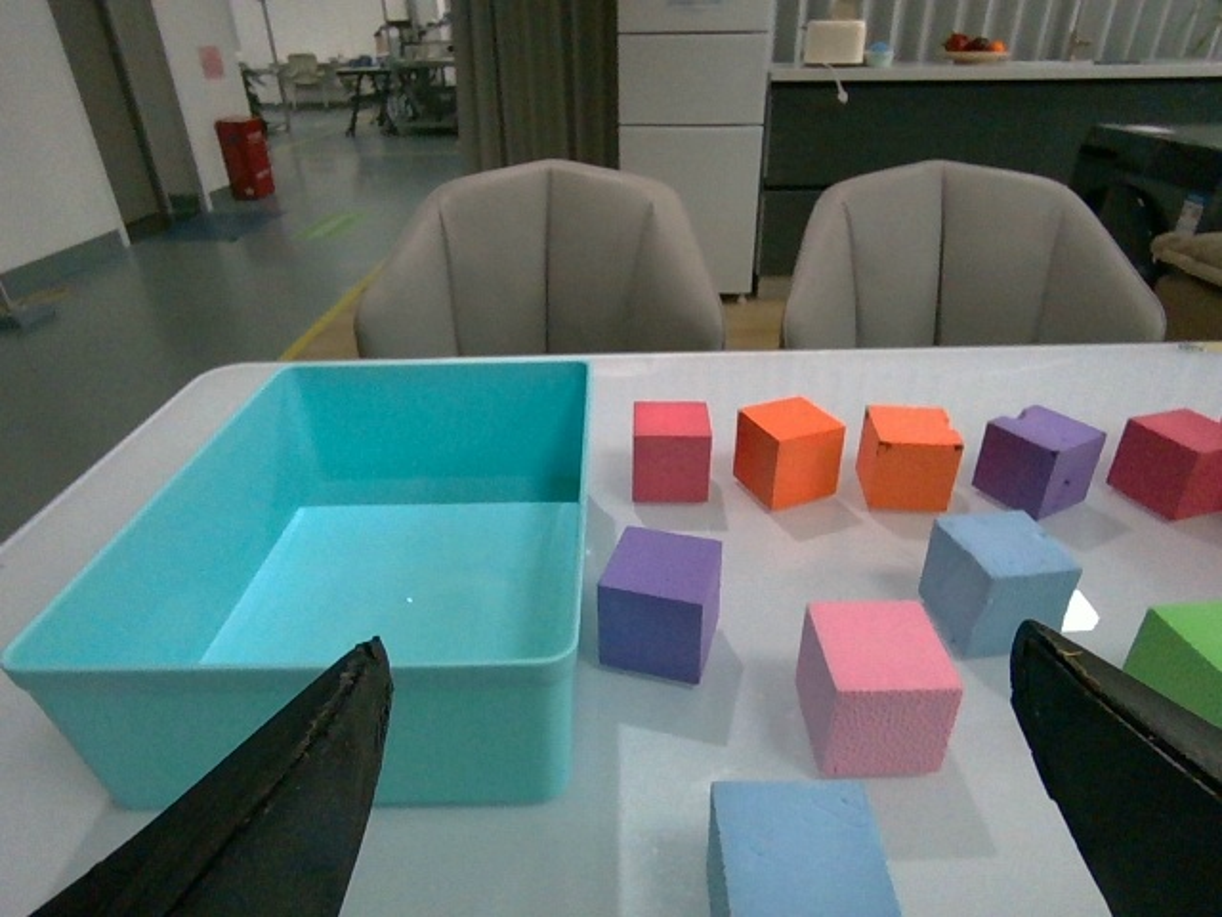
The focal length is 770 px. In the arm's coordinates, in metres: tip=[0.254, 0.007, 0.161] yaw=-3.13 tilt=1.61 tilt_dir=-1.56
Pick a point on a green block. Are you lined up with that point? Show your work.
Green block: at (1177, 648)
Where the gripper would land, going straight down: below the image
Offset right in the image ≈ 0.276 m
Offset up in the image ≈ 0.207 m
Image right, in the arm's axes = (cos(yaw), sin(yaw)) = (cos(-3.13), sin(-3.13)) = (-1.000, -0.012)
Image up, in the arm's axes = (-sin(yaw), cos(yaw)) = (0.012, -1.000)
Move = offset right × image right + offset up × image up = 0.276 × (-1.000, -0.012) + 0.207 × (0.012, -1.000) = (-0.274, -0.210) m
New position = tip + move = (0.254, 0.007) + (-0.274, -0.210) = (-0.020, -0.203) m
Distance to move = √((-0.274)² + (-0.210)²) = 0.345 m
Lined up (within 0.02 m)? 0.345 ≥ 0.02, so no
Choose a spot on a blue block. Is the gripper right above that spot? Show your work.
Blue block: at (795, 849)
Where the gripper would land, going straight down: below the image
Offset right in the image ≈ 0.065 m
Offset up in the image ≈ 0.100 m
Image right, in the arm's axes = (cos(yaw), sin(yaw)) = (cos(-3.13), sin(-3.13)) = (-1.000, -0.012)
Image up, in the arm's axes = (-sin(yaw), cos(yaw)) = (0.012, -1.000)
Move = offset right × image right + offset up × image up = 0.065 × (-1.000, -0.012) + 0.100 × (0.012, -1.000) = (-0.064, -0.101) m
New position = tip + move = (0.254, 0.007) + (-0.064, -0.101) = (0.190, -0.094) m
Distance to move = √((-0.064)² + (-0.101)²) = 0.120 m
Lined up (within 0.02 m)? 0.120 ≥ 0.02, so no
